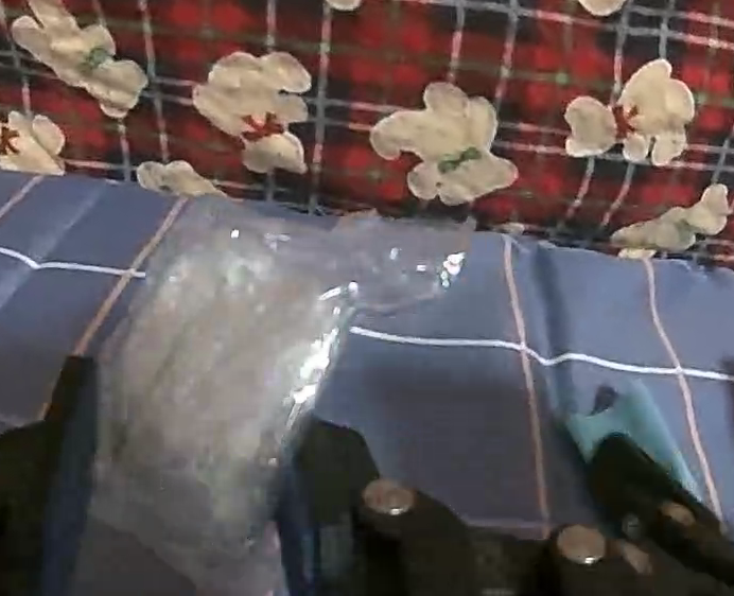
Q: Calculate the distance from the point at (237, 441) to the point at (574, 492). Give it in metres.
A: about 0.170 metres
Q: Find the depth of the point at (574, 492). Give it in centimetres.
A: about 22.9 centimetres
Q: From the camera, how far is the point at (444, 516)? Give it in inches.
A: about 3.3 inches
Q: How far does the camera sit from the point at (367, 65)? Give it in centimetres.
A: about 28.6 centimetres
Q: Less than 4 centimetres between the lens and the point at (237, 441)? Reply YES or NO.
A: NO
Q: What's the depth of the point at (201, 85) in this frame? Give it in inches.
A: about 11.7 inches
